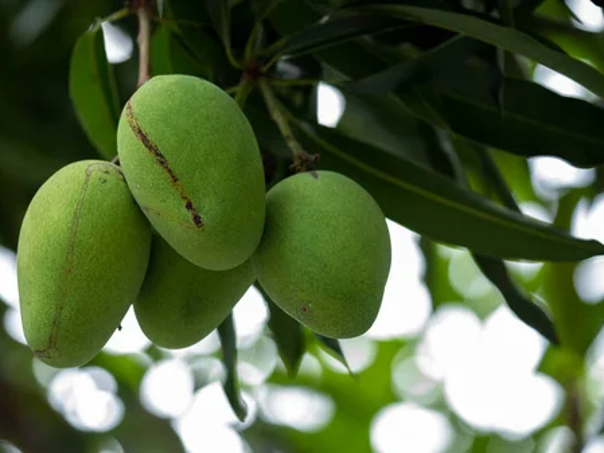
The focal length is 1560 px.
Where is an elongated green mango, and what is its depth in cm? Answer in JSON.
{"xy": [80, 262], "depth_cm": 71.0}
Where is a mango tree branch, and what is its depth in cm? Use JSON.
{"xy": [285, 131], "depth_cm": 80.2}
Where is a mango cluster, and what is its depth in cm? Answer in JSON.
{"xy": [193, 234], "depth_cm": 70.3}
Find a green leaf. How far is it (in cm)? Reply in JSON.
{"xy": [444, 204], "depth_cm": 87.1}
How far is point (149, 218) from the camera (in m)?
0.72
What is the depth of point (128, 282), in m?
0.72
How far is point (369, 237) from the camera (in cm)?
73.1
